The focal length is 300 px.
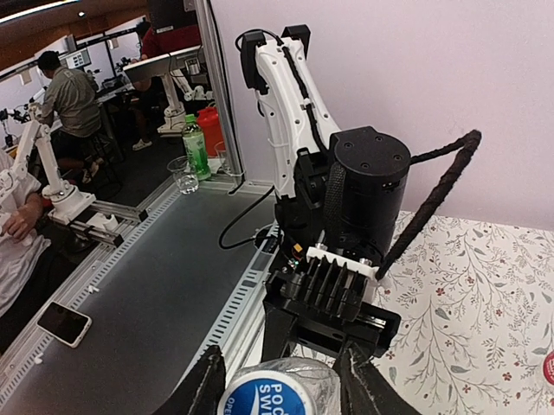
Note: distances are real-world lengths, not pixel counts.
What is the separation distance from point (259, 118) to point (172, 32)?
0.415m

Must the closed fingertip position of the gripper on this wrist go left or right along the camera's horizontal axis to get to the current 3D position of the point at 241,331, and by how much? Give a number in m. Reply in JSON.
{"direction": "left", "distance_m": 0.064}

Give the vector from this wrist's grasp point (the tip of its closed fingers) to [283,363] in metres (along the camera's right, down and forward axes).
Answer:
(0.001, 0.003, 0.000)

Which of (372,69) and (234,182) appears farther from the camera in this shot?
(234,182)

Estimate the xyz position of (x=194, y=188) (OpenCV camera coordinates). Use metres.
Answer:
(-0.256, -0.055, 0.876)

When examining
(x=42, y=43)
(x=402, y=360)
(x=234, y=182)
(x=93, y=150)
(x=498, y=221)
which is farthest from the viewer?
(x=42, y=43)

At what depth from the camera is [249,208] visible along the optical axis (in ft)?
2.487

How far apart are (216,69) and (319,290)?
2.241 ft

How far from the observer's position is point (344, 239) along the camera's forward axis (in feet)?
0.752

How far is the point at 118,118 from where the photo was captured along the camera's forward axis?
3.283 meters

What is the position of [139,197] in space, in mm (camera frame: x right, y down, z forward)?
(-1223, -75, 2419)

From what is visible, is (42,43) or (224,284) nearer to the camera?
(224,284)

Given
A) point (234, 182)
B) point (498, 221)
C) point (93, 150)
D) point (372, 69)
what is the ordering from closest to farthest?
1. point (372, 69)
2. point (498, 221)
3. point (234, 182)
4. point (93, 150)

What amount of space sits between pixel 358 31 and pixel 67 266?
1026 millimetres

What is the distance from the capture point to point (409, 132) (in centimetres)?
61.8

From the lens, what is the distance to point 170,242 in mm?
696

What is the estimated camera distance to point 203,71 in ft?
2.875

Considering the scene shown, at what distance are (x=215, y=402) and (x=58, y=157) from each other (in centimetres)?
291.4

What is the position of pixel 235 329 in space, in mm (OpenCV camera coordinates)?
(-75, 217, 482)

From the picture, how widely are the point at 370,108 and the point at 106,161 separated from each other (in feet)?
9.372

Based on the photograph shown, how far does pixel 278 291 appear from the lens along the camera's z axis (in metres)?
0.203

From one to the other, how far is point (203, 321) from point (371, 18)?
0.679 meters

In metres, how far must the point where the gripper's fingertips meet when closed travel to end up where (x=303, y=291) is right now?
0.037

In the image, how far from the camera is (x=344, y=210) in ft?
0.704

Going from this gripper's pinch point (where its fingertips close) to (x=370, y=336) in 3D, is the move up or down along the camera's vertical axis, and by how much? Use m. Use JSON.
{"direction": "down", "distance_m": 0.034}

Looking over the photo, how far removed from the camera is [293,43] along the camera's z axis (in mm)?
345

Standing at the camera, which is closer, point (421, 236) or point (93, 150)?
point (421, 236)
